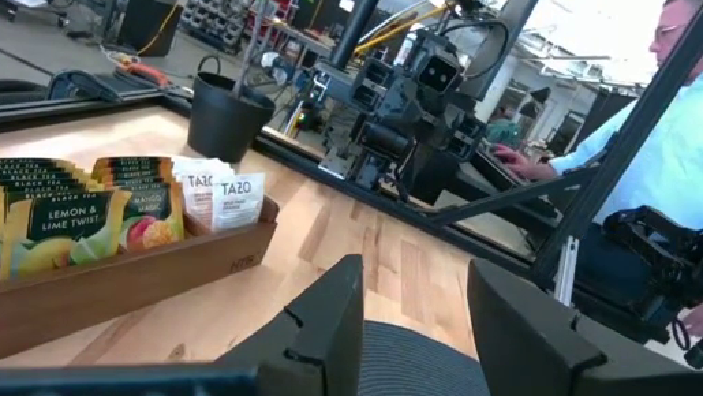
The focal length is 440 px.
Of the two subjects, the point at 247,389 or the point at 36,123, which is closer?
the point at 247,389

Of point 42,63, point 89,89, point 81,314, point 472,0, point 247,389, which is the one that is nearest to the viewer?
point 247,389

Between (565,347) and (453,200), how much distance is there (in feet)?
2.17

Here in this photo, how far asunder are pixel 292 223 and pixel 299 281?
8.9 cm

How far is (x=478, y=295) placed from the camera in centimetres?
9.6

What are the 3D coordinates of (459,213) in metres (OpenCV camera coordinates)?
(0.157, 0.023, 0.631)

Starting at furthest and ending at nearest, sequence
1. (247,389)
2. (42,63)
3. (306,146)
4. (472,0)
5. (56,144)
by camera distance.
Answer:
(42,63) → (306,146) → (472,0) → (56,144) → (247,389)

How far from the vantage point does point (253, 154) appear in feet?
1.78

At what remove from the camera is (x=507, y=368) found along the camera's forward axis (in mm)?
81

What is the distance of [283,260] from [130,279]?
5.28 inches

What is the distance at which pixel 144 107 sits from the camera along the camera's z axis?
1.770 feet

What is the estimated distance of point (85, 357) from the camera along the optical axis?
23.9cm

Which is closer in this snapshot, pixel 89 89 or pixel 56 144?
pixel 56 144

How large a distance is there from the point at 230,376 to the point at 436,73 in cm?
53.2

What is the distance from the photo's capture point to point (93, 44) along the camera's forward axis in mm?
2825

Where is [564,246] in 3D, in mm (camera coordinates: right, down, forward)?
(330, 75, 661)

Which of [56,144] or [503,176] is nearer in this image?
[56,144]

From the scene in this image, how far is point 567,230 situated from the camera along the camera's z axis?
65.7cm

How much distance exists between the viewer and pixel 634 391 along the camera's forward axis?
0.153ft

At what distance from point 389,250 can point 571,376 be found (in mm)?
416

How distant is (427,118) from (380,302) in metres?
0.28

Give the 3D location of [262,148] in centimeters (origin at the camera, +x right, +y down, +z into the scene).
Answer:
(-11.3, -6.4, 57.9)

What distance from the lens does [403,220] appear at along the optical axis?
566mm
